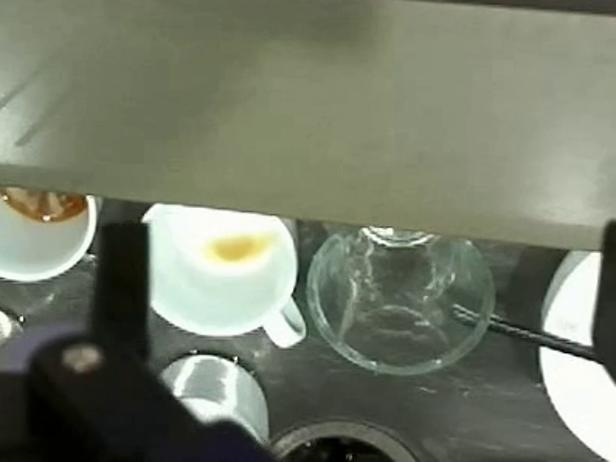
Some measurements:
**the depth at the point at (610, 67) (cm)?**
Around 43.1 cm.

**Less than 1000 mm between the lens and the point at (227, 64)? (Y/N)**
Y

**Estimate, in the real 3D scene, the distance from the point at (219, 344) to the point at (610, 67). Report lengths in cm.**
Just about 36.9 cm.

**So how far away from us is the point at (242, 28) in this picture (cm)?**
43.7 cm from the camera.

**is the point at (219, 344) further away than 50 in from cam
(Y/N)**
N

